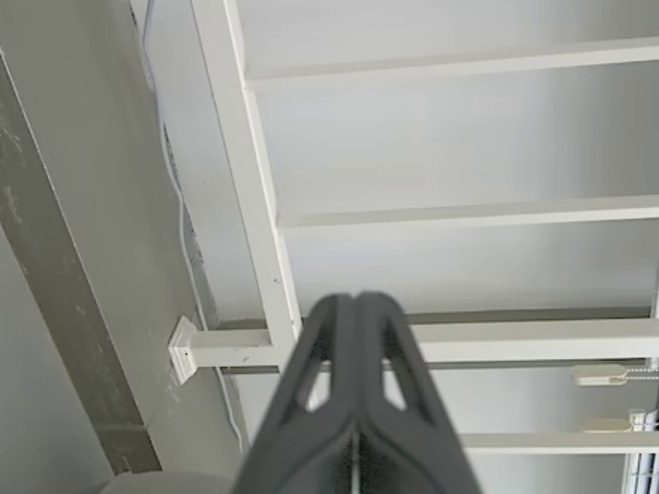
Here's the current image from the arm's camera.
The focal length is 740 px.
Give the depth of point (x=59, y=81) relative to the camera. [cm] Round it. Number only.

78

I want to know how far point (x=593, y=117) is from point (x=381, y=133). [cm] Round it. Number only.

30

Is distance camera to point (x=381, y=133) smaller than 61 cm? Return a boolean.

False

